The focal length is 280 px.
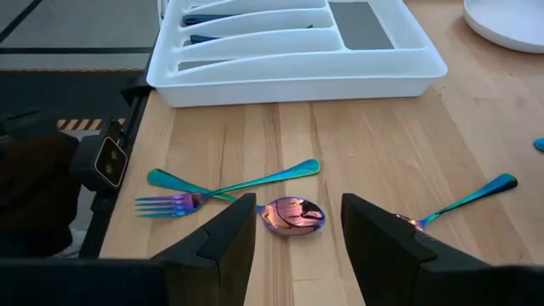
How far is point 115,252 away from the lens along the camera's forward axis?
0.867 ft

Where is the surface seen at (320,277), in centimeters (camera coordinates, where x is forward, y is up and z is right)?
(25.3, -11.4, 4.3)

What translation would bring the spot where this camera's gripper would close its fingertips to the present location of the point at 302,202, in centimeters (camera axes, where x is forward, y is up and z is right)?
(16.2, -2.9, 1.8)

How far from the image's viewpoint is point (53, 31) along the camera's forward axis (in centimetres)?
198.3

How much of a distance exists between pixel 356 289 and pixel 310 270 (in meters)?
0.043

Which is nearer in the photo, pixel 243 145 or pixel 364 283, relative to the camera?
pixel 364 283

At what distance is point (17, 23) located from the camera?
2.040m

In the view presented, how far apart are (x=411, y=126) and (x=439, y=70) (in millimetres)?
80

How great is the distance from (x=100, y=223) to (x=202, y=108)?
182 millimetres

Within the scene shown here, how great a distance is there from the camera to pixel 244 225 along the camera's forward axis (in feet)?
0.252

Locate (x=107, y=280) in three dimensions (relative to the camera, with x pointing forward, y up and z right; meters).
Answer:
(0.034, -0.016, -0.021)

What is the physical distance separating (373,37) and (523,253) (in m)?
0.366

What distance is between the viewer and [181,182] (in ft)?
1.006

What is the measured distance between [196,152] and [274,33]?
0.214 meters

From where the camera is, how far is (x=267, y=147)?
1.107 ft

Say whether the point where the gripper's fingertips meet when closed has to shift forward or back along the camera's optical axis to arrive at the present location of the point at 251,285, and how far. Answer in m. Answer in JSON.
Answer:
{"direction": "forward", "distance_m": 0.140}

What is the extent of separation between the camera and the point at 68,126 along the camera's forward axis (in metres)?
1.431

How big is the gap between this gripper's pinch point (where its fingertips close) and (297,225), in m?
0.158

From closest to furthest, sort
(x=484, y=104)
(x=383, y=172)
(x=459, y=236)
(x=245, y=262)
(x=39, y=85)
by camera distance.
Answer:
(x=245, y=262) → (x=459, y=236) → (x=383, y=172) → (x=484, y=104) → (x=39, y=85)

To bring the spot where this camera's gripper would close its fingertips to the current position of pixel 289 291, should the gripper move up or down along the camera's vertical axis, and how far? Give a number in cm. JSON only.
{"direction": "down", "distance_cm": 10.5}

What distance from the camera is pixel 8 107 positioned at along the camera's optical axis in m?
1.513

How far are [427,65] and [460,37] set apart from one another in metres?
0.177

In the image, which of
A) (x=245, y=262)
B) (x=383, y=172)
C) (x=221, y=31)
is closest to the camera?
(x=245, y=262)

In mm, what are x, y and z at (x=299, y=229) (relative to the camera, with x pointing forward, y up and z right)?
(259, -70, 25)

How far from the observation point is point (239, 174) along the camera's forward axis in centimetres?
31.6

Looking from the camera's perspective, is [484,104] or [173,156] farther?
[484,104]

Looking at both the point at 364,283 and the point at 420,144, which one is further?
the point at 420,144
